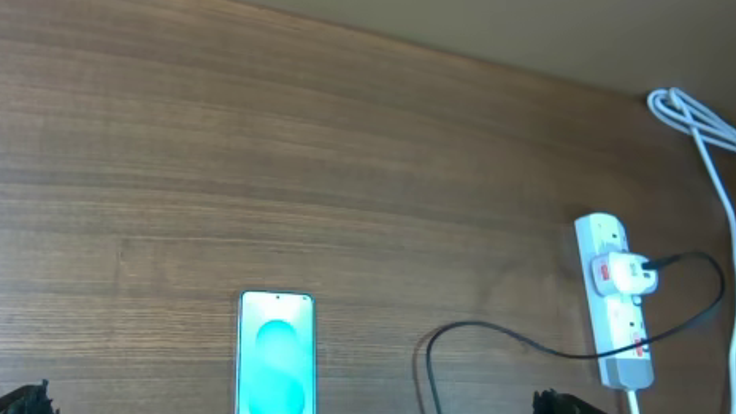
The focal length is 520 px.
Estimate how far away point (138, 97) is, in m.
0.495
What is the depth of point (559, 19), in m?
0.615
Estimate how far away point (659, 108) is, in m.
0.765
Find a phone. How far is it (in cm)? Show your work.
Location: (276, 345)
Edges: (237, 377), (314, 377)
Size in the image = 314 - 237 = 77 px
Actual size ≈ 7.0 cm
Depth = focal length · actual size / size in the image = 520 · 7.0 / 77 = 47.3 cm
